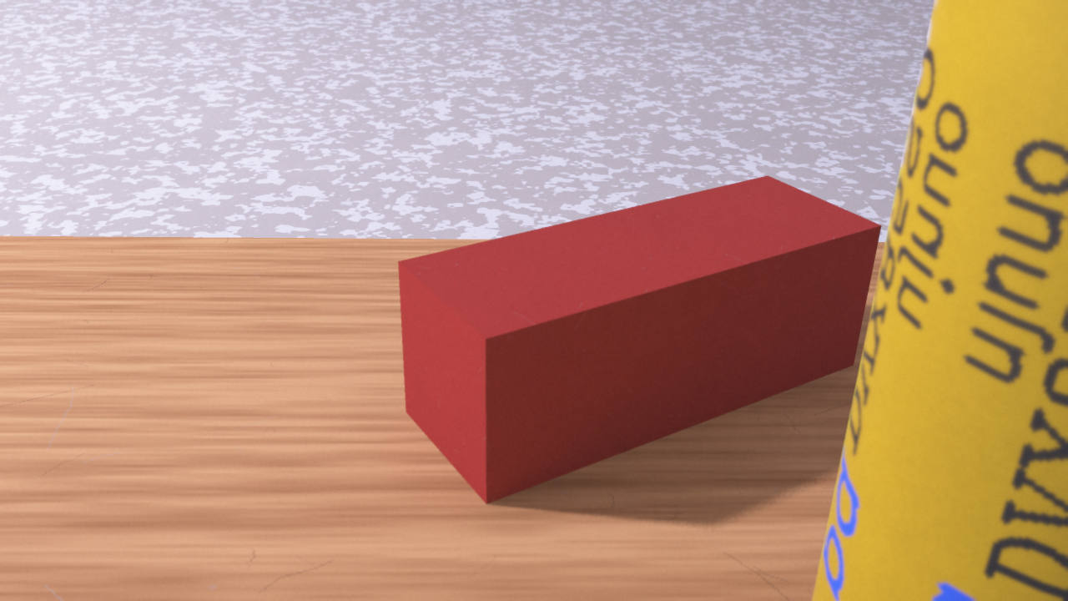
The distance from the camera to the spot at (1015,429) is 9.4 centimetres.
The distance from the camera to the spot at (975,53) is 9.0 centimetres.
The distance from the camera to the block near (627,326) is 18.8 centimetres.
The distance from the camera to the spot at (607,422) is 19.7 centimetres.
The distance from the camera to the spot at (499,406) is 17.9 centimetres.
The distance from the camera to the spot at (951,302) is 9.7 centimetres.
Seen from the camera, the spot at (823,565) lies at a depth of 13.2 centimetres.
